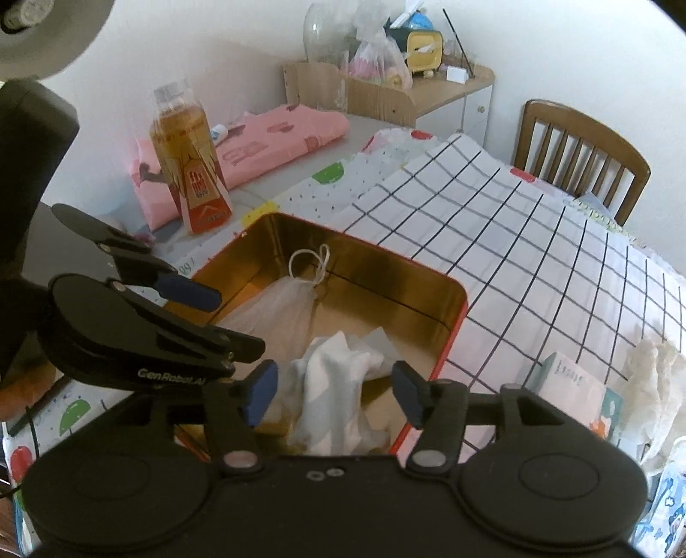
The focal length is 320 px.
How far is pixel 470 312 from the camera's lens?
267mm

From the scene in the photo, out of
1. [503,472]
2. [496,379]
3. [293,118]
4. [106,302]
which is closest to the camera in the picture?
[503,472]

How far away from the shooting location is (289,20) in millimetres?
543

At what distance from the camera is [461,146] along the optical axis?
408 millimetres

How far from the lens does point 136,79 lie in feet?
1.30

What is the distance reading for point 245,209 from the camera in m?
0.38

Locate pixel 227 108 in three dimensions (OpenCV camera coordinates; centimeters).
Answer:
(-24.1, -40.3, 58.4)

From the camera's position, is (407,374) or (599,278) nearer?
(407,374)

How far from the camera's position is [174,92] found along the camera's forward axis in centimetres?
24.4

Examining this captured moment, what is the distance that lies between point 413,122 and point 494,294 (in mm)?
407

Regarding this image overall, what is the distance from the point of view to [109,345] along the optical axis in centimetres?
8.4

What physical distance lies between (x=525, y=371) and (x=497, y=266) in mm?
118

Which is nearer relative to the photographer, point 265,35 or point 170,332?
point 170,332

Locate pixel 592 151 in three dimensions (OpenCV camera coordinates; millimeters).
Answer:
(783, -434, 669)

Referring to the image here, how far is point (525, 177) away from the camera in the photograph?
41.3 centimetres

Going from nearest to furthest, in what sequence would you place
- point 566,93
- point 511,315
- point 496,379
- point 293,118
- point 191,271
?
point 496,379
point 511,315
point 191,271
point 293,118
point 566,93

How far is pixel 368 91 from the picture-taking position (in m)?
0.53

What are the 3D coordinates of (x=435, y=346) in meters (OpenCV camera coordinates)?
(0.077, 0.042, 0.242)

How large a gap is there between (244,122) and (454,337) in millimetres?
610

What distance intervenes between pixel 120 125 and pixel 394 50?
580mm

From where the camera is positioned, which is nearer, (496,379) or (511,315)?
(496,379)

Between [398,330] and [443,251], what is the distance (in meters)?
0.11

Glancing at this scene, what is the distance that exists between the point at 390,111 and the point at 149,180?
0.44 meters
